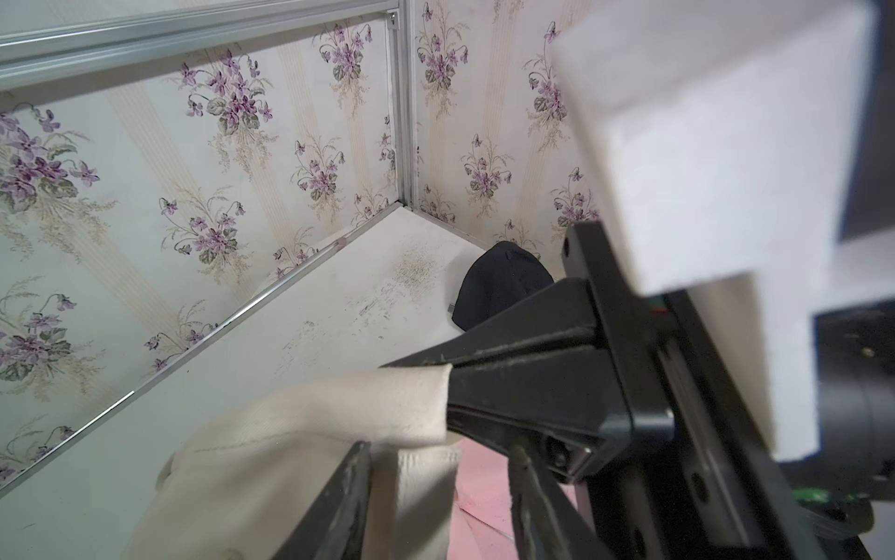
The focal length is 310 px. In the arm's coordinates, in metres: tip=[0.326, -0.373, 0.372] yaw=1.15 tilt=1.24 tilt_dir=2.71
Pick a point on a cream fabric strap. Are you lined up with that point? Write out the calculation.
Cream fabric strap: pixel (259, 451)
Spot straight below the gripper: (442, 454)
Offset right in the image ≈ -0.060 m
Offset up in the image ≈ 0.004 m
Image right, in the arm's axes = (cos(yaw), sin(yaw)) = (cos(1.15), sin(1.15)) = (0.408, 0.913)
Image up, in the arm's axes = (-sin(yaw), cos(yaw)) = (-0.913, 0.408)
Move = offset right · image right + offset up · image up = -0.060 · (0.408, 0.913) + 0.004 · (-0.913, 0.408) = (-0.028, -0.053) m
New position = tip + move = (0.326, -0.373) + (-0.028, -0.053) = (0.298, -0.426) m
Length of the move = √((-0.028)² + (-0.053)²) = 0.060 m
Lined up (within 0.02 m)? 0.060 ≥ 0.02, so no
